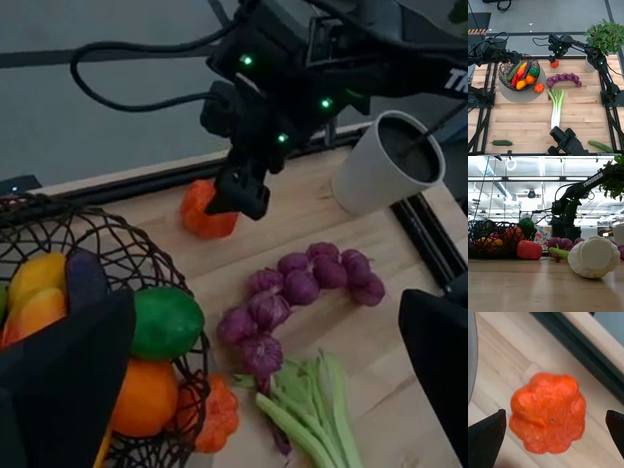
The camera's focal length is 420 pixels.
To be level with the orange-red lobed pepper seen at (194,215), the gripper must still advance 42.1 centimetres.
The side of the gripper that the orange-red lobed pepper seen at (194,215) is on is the left.
